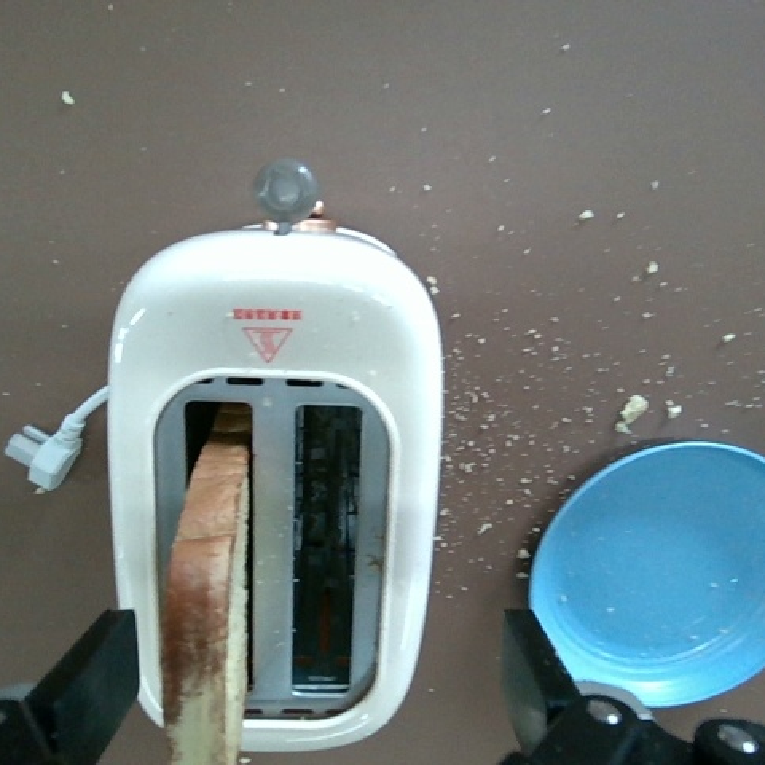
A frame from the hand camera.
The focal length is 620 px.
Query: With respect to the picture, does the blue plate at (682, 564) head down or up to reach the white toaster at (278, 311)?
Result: up
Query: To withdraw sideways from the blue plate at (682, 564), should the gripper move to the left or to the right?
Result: left
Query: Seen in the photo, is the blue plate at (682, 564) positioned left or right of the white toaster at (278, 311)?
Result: right
